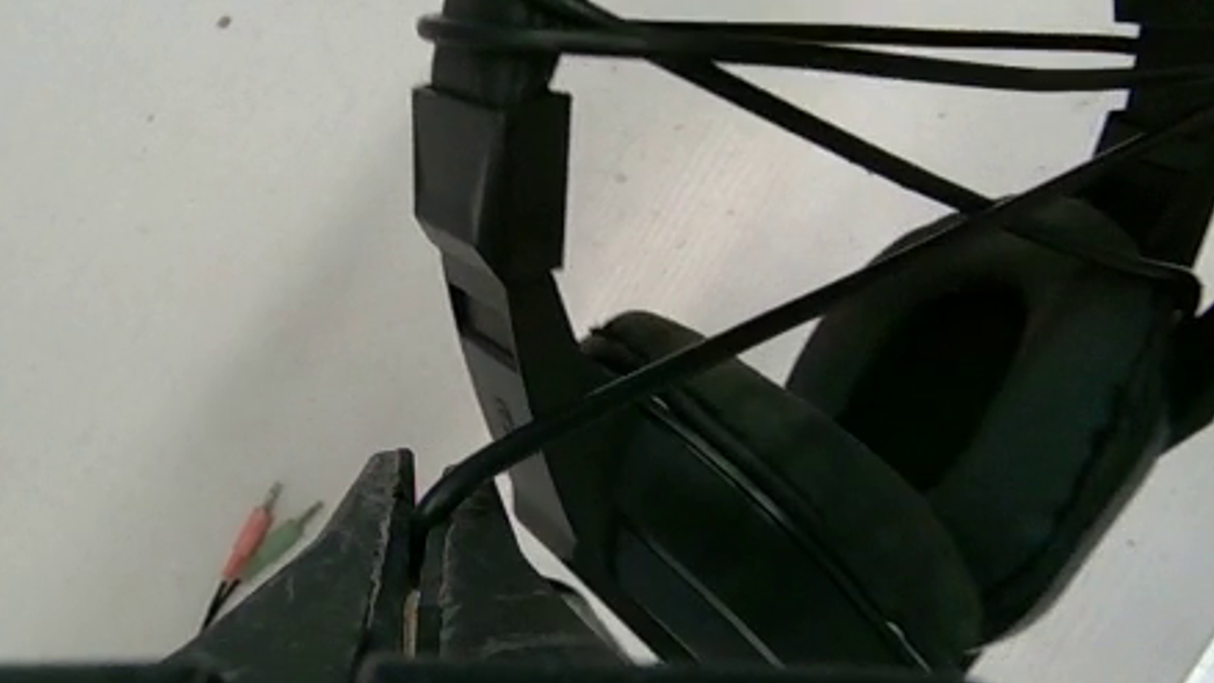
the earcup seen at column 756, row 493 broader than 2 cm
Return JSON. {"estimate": true}
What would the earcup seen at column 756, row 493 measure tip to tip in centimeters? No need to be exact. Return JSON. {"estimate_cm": 6}
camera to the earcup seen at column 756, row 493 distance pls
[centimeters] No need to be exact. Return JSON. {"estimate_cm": 17}
